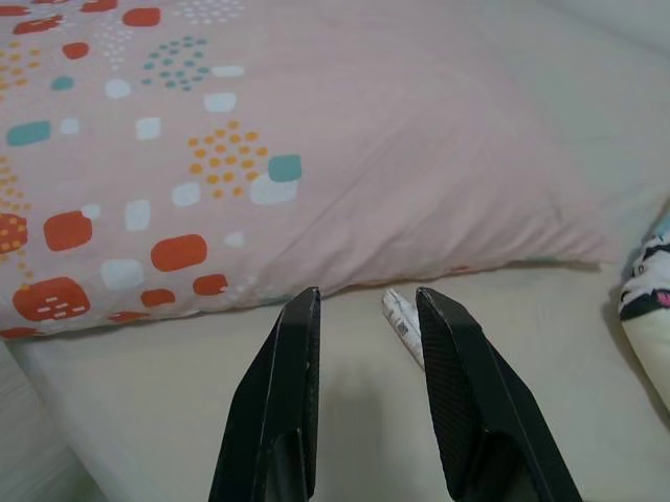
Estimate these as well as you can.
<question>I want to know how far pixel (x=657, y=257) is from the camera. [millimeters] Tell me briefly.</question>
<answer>Pixel (x=657, y=257) is at a depth of 360 millimeters.</answer>
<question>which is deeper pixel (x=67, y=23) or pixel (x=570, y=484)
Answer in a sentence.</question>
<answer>From the camera's viewpoint, the farther of pixel (x=67, y=23) and pixel (x=570, y=484) is pixel (x=67, y=23).</answer>
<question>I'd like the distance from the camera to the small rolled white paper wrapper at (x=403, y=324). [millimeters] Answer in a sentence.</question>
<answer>Measured from the camera, the small rolled white paper wrapper at (x=403, y=324) is 341 millimeters away.</answer>
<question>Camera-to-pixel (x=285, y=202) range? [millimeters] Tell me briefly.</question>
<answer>The depth of pixel (x=285, y=202) is 308 millimeters.</answer>
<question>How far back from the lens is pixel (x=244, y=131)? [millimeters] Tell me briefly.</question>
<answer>The image puts pixel (x=244, y=131) at a depth of 312 millimeters.</answer>
